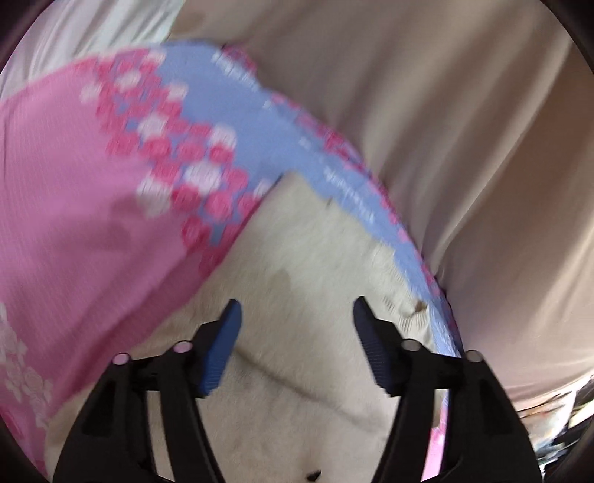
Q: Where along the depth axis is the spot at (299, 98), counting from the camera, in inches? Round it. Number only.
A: 13
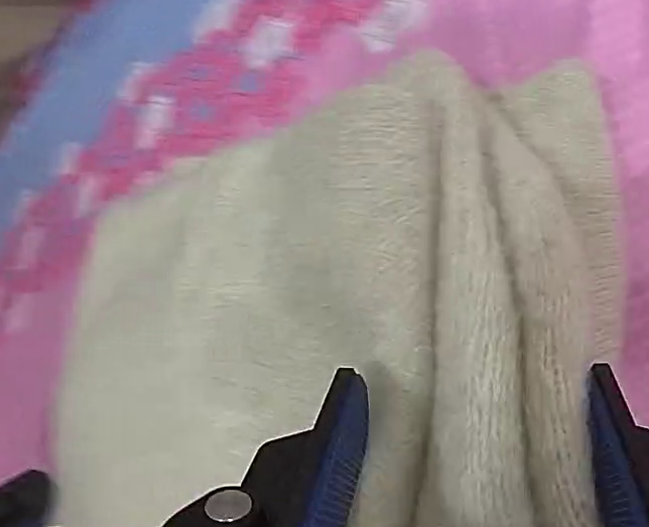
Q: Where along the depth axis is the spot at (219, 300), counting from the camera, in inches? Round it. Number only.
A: 8
